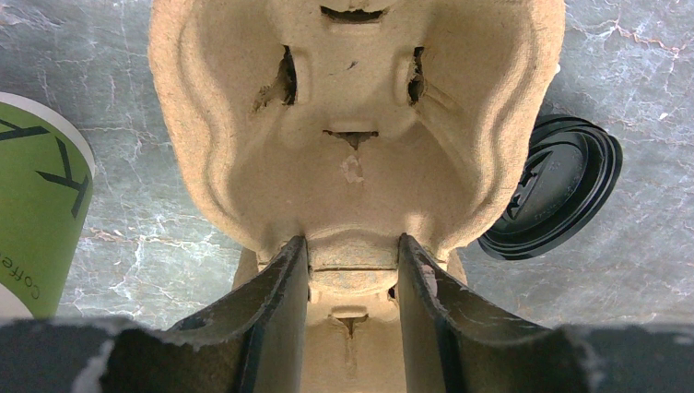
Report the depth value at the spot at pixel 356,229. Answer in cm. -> 13.9 cm
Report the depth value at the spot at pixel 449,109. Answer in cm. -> 13.2 cm
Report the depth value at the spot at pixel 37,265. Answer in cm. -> 11.8 cm
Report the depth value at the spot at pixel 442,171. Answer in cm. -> 14.1 cm
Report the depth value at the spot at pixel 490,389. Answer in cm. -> 5.1 cm
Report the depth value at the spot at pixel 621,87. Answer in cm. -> 22.4 cm
